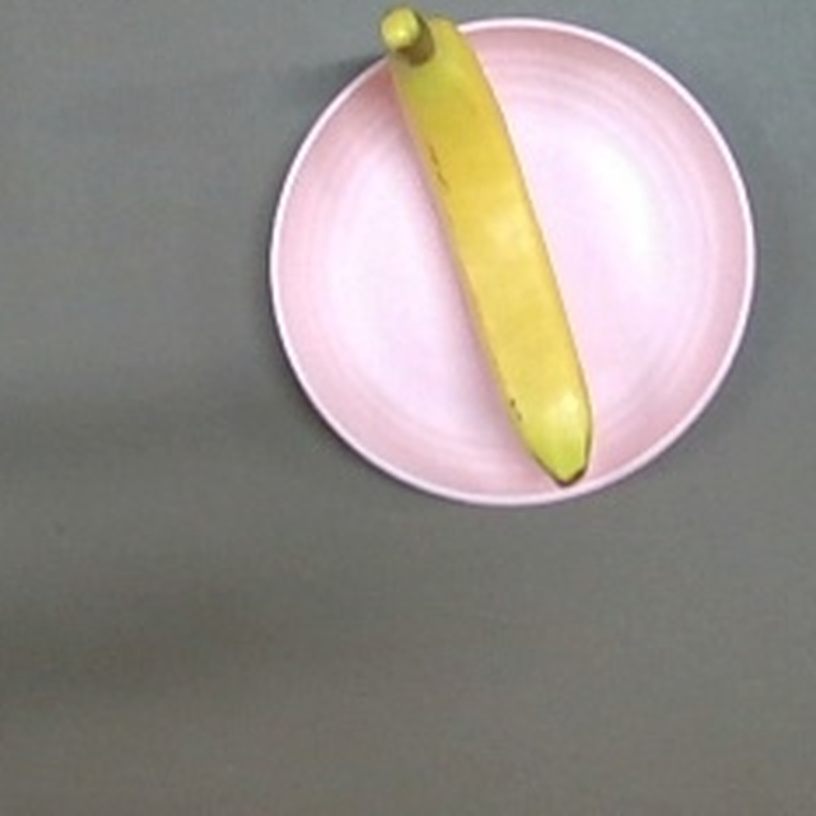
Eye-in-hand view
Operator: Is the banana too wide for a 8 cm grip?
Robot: No
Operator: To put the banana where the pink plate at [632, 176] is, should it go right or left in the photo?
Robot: Right
